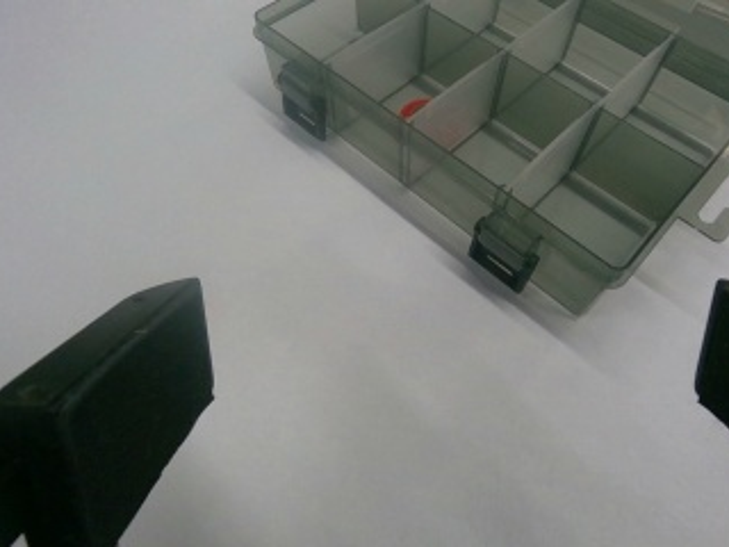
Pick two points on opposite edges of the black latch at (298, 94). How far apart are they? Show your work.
Real size ≈ 2.8 cm
Edge pixels: (280, 76), (325, 121)
Apparent size = √((325 - 280)² + (121 - 76)²) = 64 px
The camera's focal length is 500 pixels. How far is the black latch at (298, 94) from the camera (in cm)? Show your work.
Distance = focal length × real size / apparent size = 500 × 2.8 / 64 = 21.9 cm
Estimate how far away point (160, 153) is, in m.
0.237
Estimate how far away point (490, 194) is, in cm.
18.2
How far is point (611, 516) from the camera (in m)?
0.165
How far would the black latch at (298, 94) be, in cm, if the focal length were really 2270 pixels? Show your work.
Distance = focal length × real size / apparent size = 2270 × 2.8 / 64 = 99.3 cm
